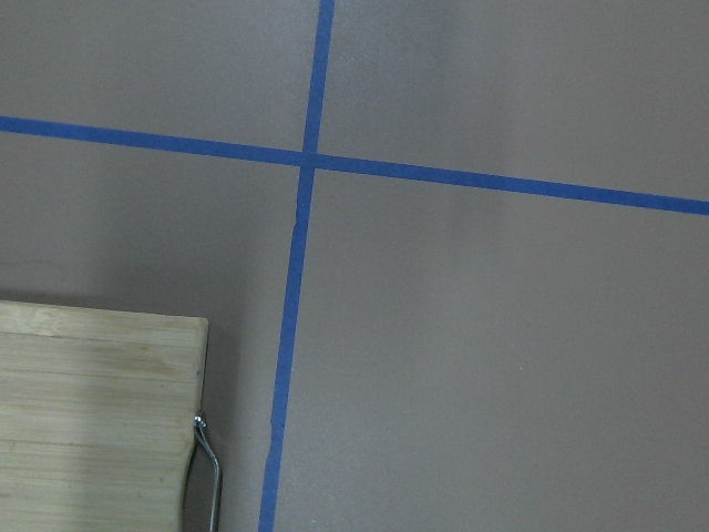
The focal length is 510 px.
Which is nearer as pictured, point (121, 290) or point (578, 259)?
point (121, 290)

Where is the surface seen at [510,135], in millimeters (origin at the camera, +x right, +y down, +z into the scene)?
(112, -93, 371)

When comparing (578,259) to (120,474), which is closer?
(120,474)

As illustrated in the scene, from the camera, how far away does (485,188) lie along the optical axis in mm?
369

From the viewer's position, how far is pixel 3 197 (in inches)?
13.62

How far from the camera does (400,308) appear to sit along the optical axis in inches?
14.27

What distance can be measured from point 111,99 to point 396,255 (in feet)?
0.738

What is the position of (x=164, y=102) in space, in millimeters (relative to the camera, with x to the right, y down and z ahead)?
(-133, -112, 355)

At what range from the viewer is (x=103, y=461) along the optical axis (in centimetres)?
32.6

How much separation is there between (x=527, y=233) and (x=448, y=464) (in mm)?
174

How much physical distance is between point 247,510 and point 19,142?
0.296m

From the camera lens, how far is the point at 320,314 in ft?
1.176

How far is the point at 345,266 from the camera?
0.361m

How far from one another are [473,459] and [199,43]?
35.0 centimetres

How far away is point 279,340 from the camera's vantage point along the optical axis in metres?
0.356

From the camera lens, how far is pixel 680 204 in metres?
0.377

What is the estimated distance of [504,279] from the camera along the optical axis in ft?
1.207

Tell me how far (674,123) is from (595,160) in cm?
6.8

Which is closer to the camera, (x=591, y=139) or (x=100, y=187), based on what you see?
(x=100, y=187)

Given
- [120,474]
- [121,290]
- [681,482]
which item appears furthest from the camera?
[681,482]

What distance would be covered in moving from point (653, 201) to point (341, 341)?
9.84 inches

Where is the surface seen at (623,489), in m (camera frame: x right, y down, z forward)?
(0.193, 0.162, 0.369)

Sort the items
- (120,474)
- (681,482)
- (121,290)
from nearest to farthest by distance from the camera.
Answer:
1. (120,474)
2. (121,290)
3. (681,482)
